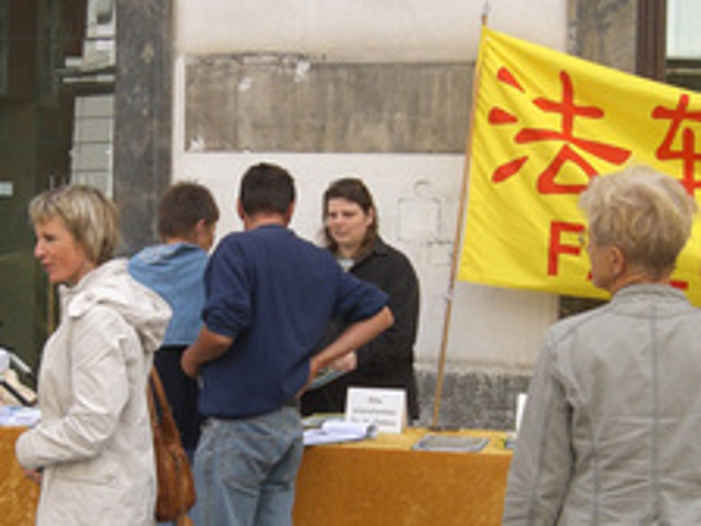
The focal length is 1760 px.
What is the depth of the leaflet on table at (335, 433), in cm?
628.5
